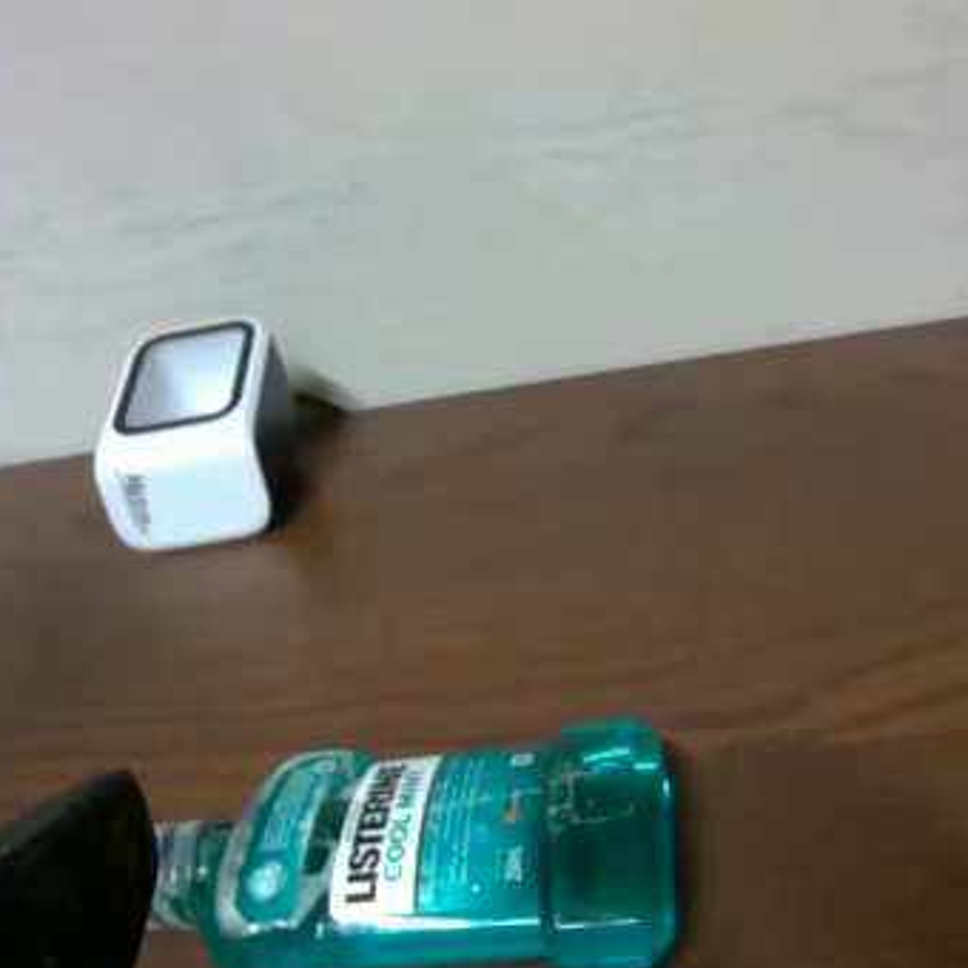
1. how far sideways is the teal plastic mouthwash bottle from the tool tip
3.2 centimetres to the left
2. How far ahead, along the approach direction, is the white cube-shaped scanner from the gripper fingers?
roughly 36.3 centimetres
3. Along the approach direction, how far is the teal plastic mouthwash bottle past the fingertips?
roughly 11.7 centimetres
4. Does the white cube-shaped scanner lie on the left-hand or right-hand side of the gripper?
left
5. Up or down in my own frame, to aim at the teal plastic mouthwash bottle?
down
